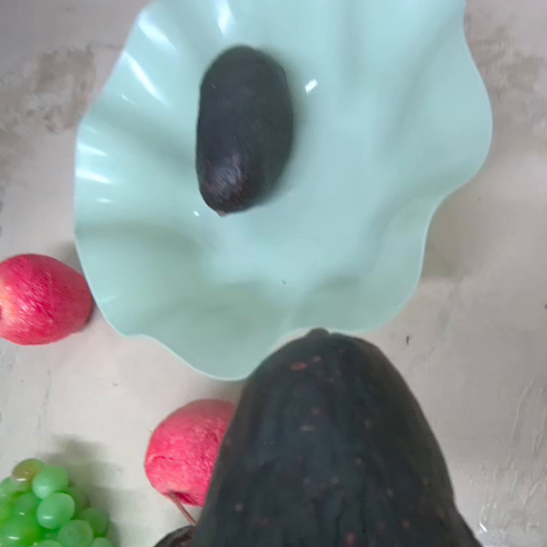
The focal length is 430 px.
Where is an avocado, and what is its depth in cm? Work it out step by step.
Pixel: (246, 117)
Endpoints: (196, 129), (293, 132)
Span in pixels = sqrt((293 - 196)^2 + (132 - 129)^2) = 97 px
Physical span: about 5.5 cm
Distance = focal length * physical span / span in pixels = 430 * 5.5 / 97 = 24.4 cm
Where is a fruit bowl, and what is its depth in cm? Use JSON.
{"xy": [213, 282], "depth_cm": 26.4}
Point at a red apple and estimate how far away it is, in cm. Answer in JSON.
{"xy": [36, 295], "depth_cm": 26.4}
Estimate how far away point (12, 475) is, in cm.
26.2
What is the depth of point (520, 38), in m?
0.242
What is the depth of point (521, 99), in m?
0.235
